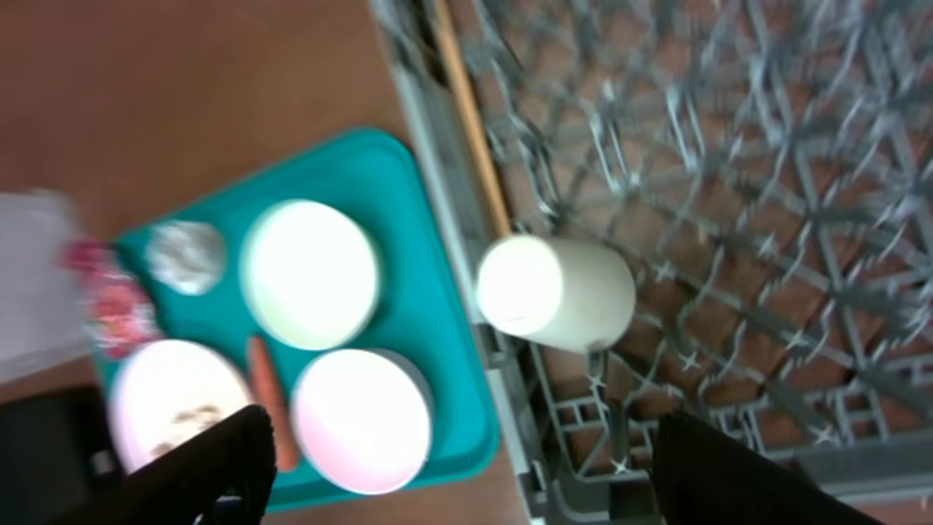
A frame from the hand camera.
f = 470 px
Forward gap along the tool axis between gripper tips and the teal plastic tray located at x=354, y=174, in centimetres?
33.2
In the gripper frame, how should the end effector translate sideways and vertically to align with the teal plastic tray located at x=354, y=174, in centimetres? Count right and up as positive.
-9.5, -3.1
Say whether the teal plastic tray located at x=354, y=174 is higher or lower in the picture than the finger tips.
higher
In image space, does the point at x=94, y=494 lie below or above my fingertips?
below
